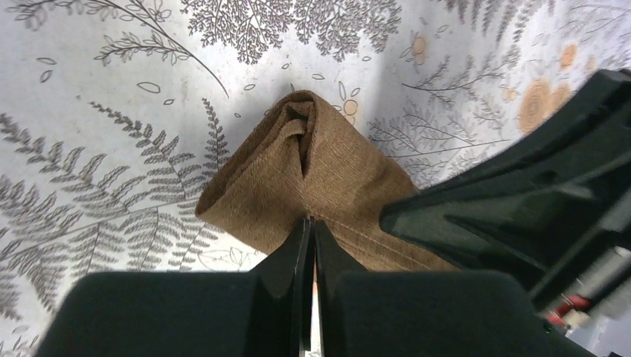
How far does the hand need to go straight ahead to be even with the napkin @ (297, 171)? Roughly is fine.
The forward distance from the fingertips along the tool axis to the napkin @ (297, 171) is 2 centimetres.
